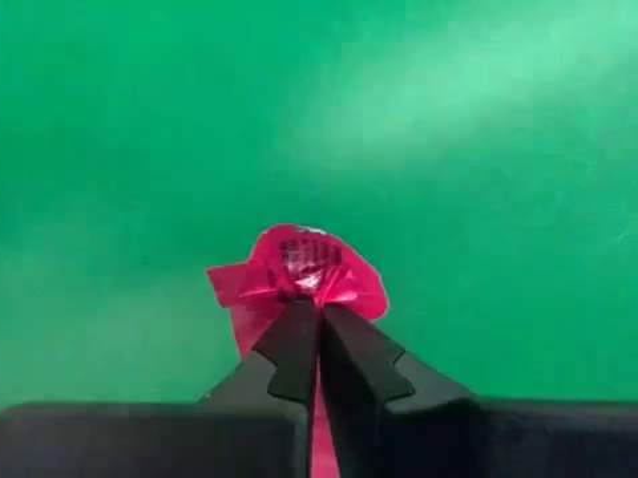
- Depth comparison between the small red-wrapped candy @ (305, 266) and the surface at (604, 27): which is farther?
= surface at (604, 27)
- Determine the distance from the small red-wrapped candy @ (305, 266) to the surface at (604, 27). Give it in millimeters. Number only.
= 136
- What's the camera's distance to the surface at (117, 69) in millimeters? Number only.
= 132
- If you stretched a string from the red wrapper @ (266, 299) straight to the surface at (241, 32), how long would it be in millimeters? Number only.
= 86
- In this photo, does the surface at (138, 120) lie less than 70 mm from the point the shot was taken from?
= no
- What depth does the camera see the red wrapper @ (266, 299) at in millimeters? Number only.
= 111
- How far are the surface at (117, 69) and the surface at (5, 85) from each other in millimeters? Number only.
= 35
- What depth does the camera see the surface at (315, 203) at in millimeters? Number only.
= 153
